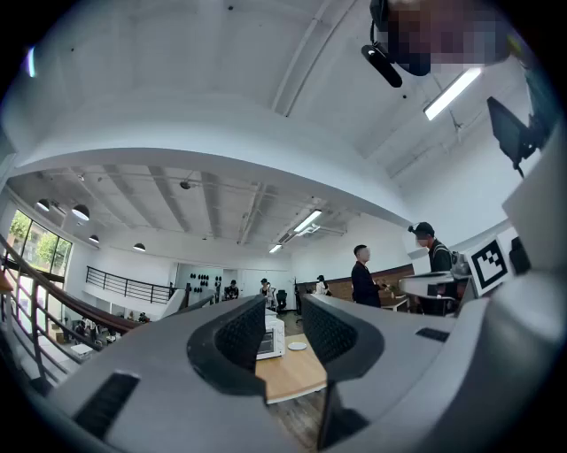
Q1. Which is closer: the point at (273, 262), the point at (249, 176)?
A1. Out of the point at (273, 262) and the point at (249, 176), closest to the camera is the point at (249, 176).

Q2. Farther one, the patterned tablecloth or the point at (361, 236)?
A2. I can't spot any patterned tablecloth.

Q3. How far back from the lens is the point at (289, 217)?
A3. The distance between the lens and the point at (289, 217) is 4.49 m.

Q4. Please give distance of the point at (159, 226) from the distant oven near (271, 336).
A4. The Euclidean distance from the point at (159, 226) to the distant oven near (271, 336) measures 7.46 m.

